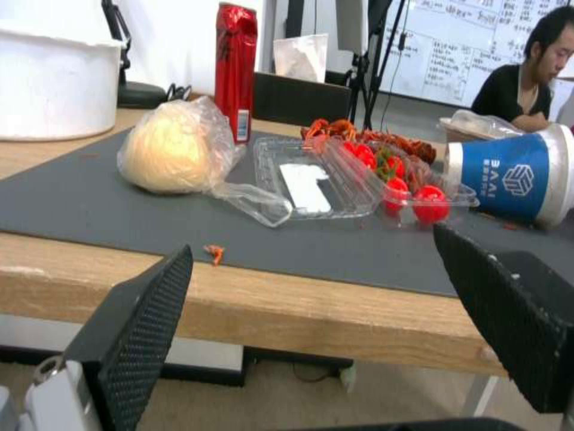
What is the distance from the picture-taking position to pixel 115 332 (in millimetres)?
72

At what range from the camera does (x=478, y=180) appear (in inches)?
12.72

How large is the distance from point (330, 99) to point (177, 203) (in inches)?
19.37

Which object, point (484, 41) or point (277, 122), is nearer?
point (277, 122)

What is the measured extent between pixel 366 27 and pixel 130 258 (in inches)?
47.60

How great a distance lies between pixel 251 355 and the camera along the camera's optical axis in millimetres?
1162

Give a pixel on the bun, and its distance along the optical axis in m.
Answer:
(165,146), 0.250 m

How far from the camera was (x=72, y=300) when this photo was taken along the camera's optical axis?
0.552 ft

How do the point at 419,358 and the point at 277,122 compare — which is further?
the point at 277,122

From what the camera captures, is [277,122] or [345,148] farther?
[277,122]

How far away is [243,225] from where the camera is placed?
0.239m

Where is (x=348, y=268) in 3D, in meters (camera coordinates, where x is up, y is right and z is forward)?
(-0.027, 0.045, 0.209)

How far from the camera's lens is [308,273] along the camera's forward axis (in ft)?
0.649

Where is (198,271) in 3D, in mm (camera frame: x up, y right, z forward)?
(-26, -56, 187)

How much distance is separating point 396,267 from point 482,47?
2.795 meters

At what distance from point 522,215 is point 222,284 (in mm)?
333

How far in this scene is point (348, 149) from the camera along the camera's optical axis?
400 mm

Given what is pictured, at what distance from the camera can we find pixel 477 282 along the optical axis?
9.2 cm
